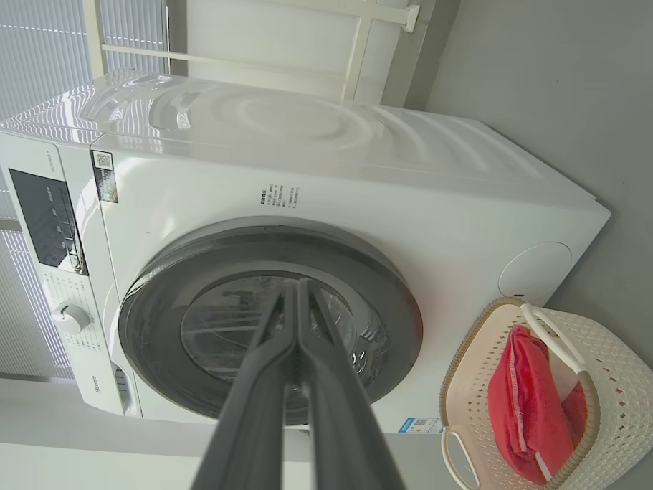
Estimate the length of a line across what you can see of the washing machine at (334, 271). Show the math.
True size ≈ 78.9 cm
Edge pixels: (22, 227), (544, 301)
Size in pixels = √((544 - 22)² + (301 - 227)²) = 527 px
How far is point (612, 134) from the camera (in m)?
0.508
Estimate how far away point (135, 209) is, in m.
0.461
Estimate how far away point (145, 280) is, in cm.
46.8
